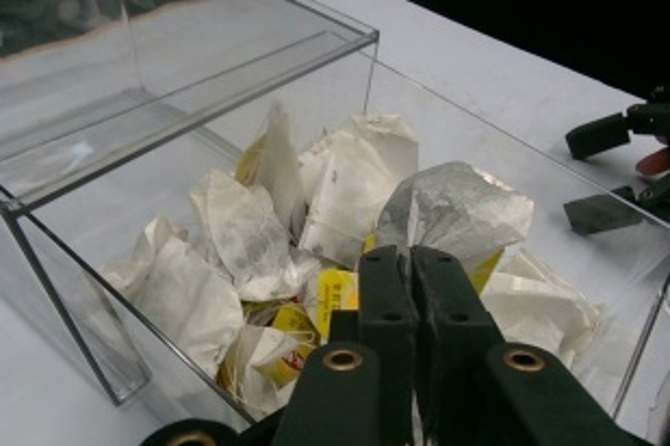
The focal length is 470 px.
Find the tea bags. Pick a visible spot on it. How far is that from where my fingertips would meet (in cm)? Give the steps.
Where the fingertips would meet: at (398, 291), depth ~ 11.4 cm
Tea bags: at (256, 237), depth ~ 17.6 cm
Forward = object depth - fingertip depth = 17.6 - 11.4 = 6.2 cm
Right of the fingertips ~ -4.7 cm
Down from the fingertips ~ -1.6 cm
Straight-line distance = sqrt(forward**2 + right**2 + down**2) = sqrt(6.2**2 + (-4.7)**2 + (-1.6)**2) = 7.9 cm
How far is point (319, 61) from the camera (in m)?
0.176
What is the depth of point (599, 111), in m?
0.414
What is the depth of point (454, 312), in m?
0.080
